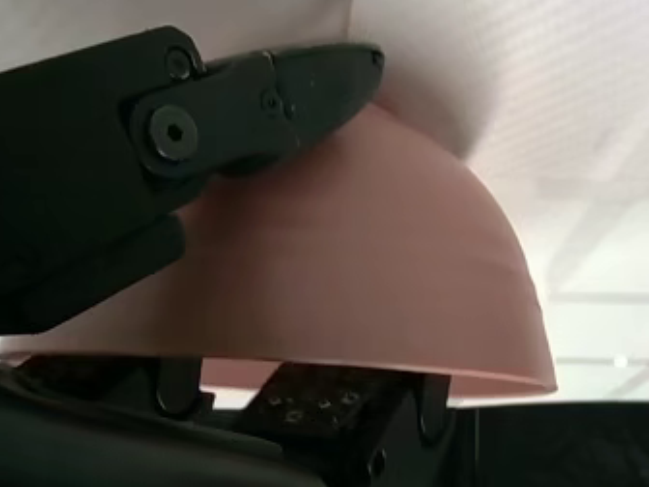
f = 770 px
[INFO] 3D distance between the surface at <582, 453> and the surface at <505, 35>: 28.7 inches
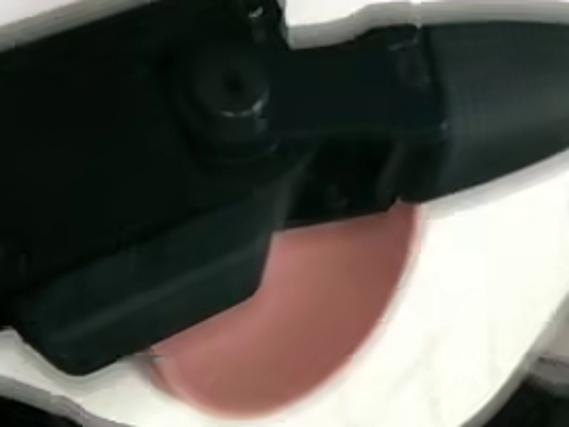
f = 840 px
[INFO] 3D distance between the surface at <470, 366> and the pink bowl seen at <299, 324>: 11.4 inches
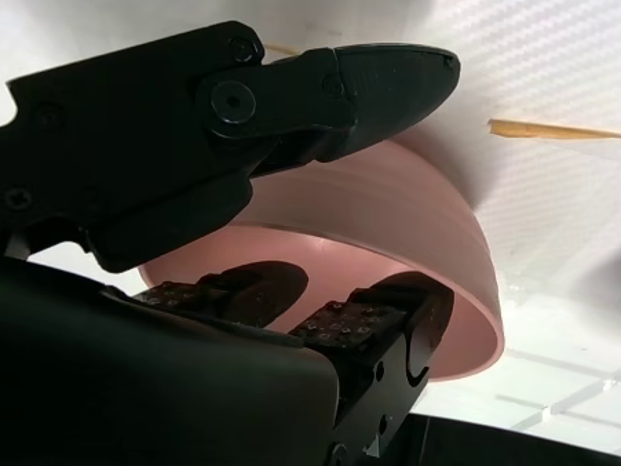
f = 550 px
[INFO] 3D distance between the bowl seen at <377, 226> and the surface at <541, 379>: 10.9 inches
